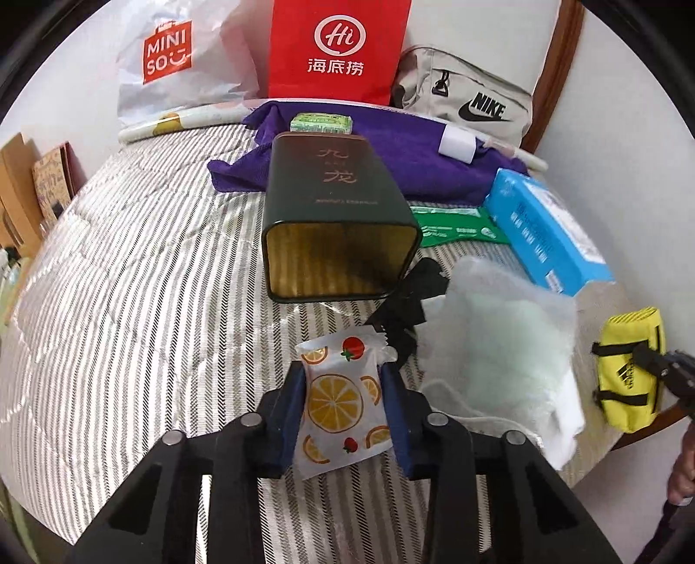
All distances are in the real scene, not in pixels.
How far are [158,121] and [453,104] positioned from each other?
1.697 feet

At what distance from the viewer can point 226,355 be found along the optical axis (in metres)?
0.136

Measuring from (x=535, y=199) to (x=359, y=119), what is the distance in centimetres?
27.4

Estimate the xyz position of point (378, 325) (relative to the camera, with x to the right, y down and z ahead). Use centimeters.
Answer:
(2.1, 1.5, 16.0)

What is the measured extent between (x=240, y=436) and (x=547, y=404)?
0.151 metres

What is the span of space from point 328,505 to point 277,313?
0.111 metres

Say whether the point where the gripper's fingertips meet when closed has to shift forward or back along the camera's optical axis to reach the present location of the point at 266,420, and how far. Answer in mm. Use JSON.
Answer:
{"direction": "back", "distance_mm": 52}

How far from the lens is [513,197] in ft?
0.716

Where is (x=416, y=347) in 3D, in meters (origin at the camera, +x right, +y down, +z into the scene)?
(0.045, 0.028, 0.157)

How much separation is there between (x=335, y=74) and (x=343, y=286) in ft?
1.390

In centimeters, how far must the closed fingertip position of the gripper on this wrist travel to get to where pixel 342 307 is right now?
4.6

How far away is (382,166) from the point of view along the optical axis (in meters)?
0.157

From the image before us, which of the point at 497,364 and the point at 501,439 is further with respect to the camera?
the point at 497,364

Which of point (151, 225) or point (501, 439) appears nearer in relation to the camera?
point (501, 439)

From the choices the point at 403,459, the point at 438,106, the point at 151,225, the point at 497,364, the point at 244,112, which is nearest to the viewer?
the point at 403,459

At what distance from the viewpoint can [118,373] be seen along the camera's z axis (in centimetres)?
11.4

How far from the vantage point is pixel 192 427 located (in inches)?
4.34

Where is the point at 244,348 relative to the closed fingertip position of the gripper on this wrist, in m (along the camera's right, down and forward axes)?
(-0.055, -0.009, 0.010)

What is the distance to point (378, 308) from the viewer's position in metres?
0.168

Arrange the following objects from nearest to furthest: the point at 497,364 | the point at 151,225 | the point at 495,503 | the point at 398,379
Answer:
the point at 495,503
the point at 398,379
the point at 497,364
the point at 151,225

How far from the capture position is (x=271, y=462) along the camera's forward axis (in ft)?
0.208

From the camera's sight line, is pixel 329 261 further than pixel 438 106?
No

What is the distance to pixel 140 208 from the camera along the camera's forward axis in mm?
195

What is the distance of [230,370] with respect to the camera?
132mm

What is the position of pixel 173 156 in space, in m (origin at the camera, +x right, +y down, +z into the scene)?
(-0.219, -0.187, 0.255)

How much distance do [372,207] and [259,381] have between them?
4.18 inches

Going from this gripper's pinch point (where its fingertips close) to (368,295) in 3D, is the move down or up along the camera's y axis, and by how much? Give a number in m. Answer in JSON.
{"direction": "up", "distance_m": 0.039}
